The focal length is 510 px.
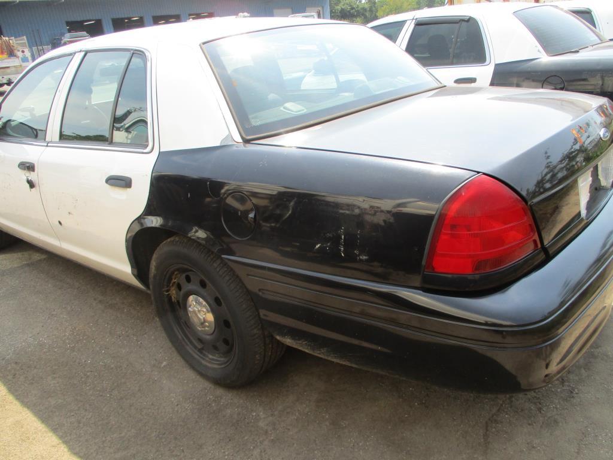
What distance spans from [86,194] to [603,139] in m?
2.52

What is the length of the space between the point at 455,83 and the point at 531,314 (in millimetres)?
3918

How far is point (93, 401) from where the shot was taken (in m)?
2.57

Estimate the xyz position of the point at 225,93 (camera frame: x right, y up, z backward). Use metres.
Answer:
(-0.35, 0.59, -2.22)

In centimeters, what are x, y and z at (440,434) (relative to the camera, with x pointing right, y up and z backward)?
(56, -85, -215)

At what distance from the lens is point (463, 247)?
64.7 inches

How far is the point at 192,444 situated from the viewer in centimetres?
225

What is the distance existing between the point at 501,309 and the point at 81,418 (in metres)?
1.99

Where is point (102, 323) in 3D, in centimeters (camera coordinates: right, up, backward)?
(-130, -59, -328)

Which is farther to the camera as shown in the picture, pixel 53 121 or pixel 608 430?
pixel 53 121

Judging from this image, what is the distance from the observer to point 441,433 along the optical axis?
2.16m

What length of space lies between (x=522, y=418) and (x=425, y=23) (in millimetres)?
4397

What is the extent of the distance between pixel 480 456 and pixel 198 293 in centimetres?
140

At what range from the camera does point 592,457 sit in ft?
6.40

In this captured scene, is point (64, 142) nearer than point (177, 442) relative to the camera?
No

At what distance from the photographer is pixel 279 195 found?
1914 mm

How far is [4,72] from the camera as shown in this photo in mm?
16109

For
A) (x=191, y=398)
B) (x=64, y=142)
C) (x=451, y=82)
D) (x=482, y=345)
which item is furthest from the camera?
(x=451, y=82)

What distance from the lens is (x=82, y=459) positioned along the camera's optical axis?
2217mm

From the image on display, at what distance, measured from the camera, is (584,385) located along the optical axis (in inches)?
91.5

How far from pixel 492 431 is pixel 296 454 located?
82 cm

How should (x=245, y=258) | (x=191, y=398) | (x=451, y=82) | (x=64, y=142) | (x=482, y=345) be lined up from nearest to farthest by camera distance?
(x=482, y=345) < (x=245, y=258) < (x=191, y=398) < (x=64, y=142) < (x=451, y=82)
